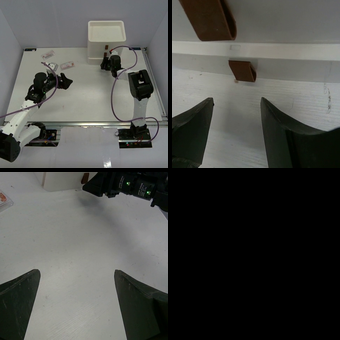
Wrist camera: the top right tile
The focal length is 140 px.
Operator: What's the left-right separation from the fingertips to the higher handle near 209,16? Roughly is fine. Spell it out.
Robot: nine millimetres left
Operator: If we only count the gripper's forward direction, how far is the lowest brown handle near 242,70 from the fingertips? Roughly is fine. Spell it out.
Robot: thirteen millimetres
Operator: does the gripper's pointing line pass within 20 millimetres of the lowest brown handle near 242,70
Yes or no?
Robot: no
